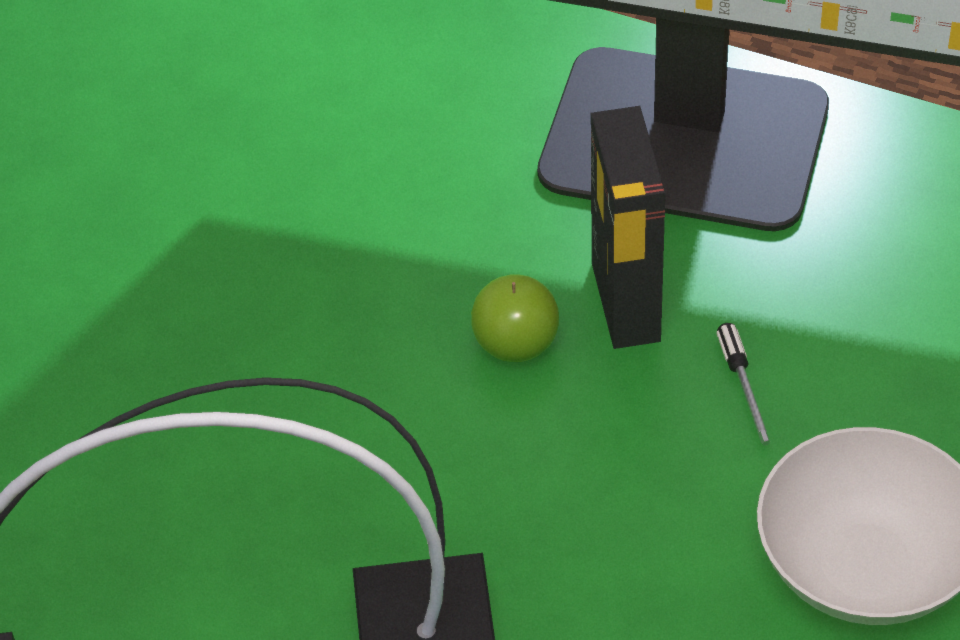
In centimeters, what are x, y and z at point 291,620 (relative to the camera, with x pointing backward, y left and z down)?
(-170.4, 13.4, 21.4)

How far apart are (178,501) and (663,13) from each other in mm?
536

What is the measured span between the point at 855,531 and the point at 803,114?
41.5cm

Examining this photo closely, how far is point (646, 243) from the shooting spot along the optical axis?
175.9 cm

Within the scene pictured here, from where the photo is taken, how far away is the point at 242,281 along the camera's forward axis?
1.909 m

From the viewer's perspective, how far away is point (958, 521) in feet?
5.578

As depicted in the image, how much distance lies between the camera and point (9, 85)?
2.061 meters

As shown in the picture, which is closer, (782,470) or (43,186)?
(782,470)

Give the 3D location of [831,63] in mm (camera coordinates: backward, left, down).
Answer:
(-2931, -431, -314)

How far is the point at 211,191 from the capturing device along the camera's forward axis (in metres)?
1.972

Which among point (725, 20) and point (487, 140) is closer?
point (725, 20)

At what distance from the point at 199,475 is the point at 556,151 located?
416 millimetres

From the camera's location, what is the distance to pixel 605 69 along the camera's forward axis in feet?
6.661

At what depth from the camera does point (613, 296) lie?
5.911 ft

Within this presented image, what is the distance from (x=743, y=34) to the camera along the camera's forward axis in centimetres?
296.9

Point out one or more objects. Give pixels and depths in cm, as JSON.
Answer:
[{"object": "bowl", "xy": [865, 524], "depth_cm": 173.2}, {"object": "screwdriver", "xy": [739, 366], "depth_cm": 181.9}]

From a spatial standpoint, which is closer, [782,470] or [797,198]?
[782,470]

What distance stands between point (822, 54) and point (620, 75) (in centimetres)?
97.2
